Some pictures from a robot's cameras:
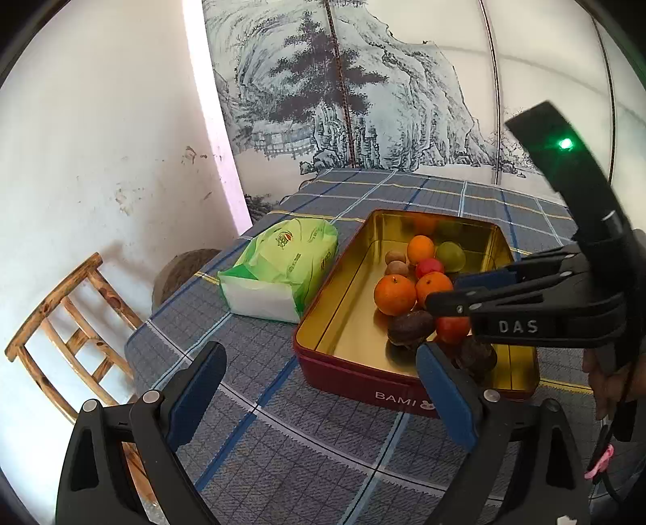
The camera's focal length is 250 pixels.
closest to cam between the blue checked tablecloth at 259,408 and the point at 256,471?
The point at 256,471
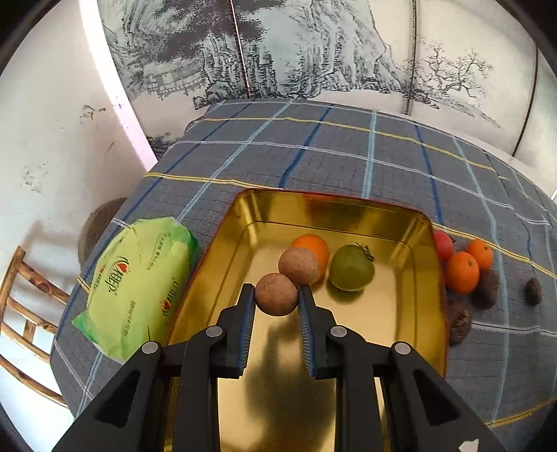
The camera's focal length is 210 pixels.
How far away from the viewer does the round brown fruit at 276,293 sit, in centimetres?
10.8 centimeters
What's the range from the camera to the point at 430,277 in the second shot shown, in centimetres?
13.5 centimeters
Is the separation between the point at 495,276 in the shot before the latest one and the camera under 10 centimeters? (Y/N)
N
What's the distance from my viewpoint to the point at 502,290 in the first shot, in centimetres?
10.8 centimeters
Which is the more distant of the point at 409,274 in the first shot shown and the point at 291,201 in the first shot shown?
The point at 291,201 in the first shot shown
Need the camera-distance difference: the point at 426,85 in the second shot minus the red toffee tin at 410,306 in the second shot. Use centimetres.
23.9 centimeters
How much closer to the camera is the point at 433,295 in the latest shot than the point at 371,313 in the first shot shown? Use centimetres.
11.7 centimeters
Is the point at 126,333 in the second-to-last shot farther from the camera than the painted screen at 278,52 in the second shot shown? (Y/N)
Y
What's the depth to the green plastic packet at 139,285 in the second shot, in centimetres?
14.2 centimeters
